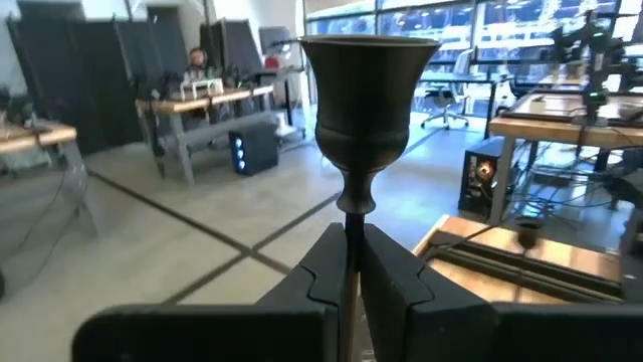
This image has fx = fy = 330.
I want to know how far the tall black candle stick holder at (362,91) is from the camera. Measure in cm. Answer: I'd estimate 7.8 cm.
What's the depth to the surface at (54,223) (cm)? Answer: About 297.5 cm.
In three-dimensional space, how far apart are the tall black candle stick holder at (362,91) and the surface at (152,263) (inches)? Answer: That's roughly 104.2 in.
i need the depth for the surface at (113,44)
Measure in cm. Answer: The surface at (113,44) sits about 462.6 cm away.
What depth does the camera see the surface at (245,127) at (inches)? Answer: 152.4 in.
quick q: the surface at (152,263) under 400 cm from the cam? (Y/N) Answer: Y.
